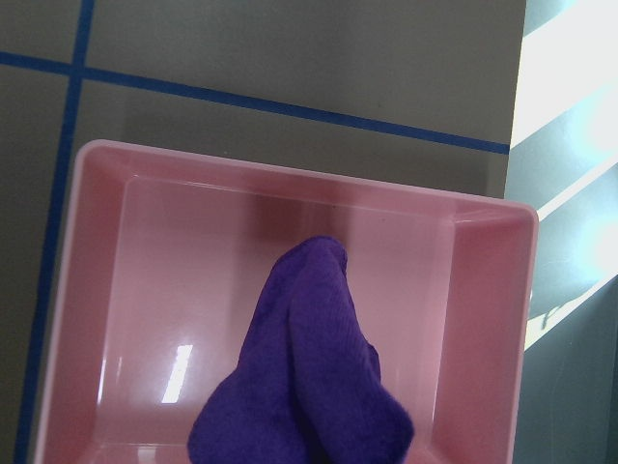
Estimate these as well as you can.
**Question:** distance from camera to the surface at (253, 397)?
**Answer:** Measured from the camera, the surface at (253, 397) is 16.2 cm away.

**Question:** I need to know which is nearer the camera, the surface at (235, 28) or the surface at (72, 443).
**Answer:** Weighing the surface at (235, 28) against the surface at (72, 443) for camera distance, the nearer is the surface at (72, 443).

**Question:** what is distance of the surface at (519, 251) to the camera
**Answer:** Along the camera's viewing axis, the surface at (519, 251) is 34.4 cm out.

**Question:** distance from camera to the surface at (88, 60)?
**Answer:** The z-distance from the camera to the surface at (88, 60) is 36.3 cm.

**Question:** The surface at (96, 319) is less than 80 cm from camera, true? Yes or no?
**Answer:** Yes

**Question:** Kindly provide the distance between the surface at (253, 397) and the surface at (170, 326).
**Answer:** The surface at (170, 326) lies at a distance from the surface at (253, 397) of about 23.3 cm.

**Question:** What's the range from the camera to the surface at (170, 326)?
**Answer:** The depth of the surface at (170, 326) is 37.4 cm.

